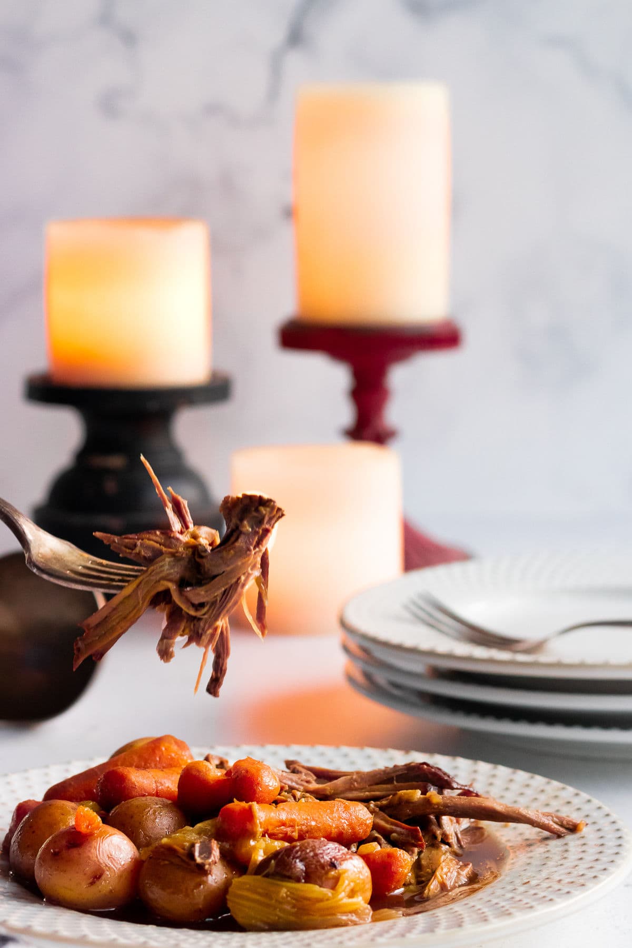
Query: Give the depth of the red candle holder at column 376, row 393 relative to the camera. Roughly is fine. Answer in a sentence.
Result: It's roughly 117 cm from the lens.
Query: Report the depth value at the lit pillar candle at column 372, row 202. Roughly is fine. Answer in a sentence.
Result: The camera is 113 cm from the lit pillar candle at column 372, row 202.
Query: Where along the depth axis is the baby potato at column 88, row 868, counting from the camera? Roughly is fine. Tell me briefly.
Result: Looks like 64 cm.
Query: Who's closer to the camera, the black candle holder at column 117, row 462 or the pulled beef roast at column 423, row 820? Answer in a sentence.
Result: The pulled beef roast is in front.
